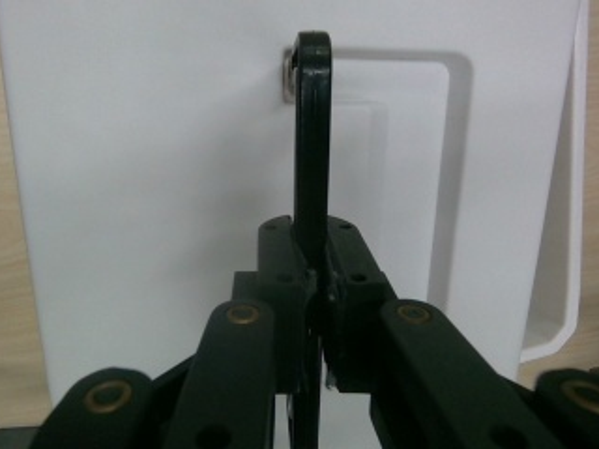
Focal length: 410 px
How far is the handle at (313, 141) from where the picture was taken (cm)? About 9 cm
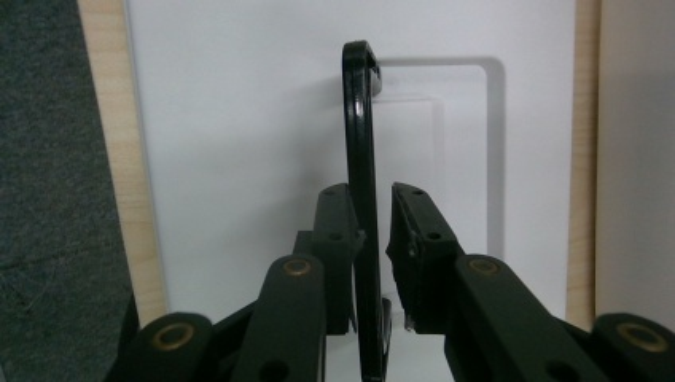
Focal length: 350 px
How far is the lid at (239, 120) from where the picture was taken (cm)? About 15 cm
